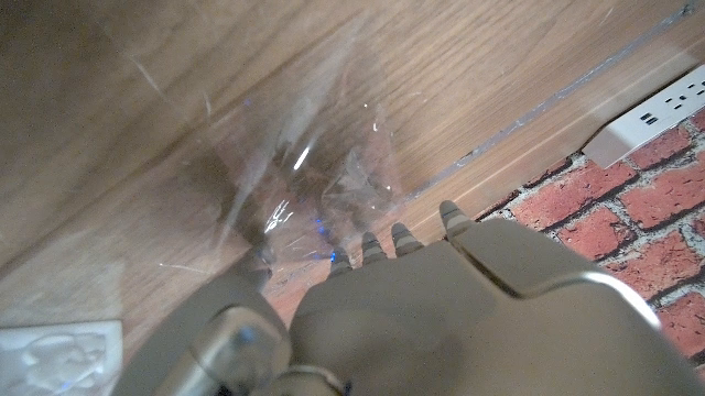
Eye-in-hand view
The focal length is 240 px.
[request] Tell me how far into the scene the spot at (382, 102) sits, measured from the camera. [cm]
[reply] Roughly 10.5 centimetres from the viewpoint.
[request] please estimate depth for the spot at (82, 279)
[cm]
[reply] The depth is 10.1 centimetres.
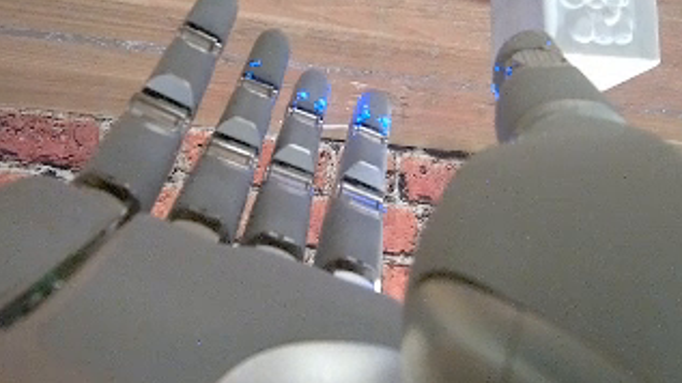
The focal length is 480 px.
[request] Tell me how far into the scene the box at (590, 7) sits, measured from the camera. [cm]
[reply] Roughly 20.9 centimetres from the viewpoint.
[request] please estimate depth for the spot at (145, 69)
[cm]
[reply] The depth is 39.7 centimetres.
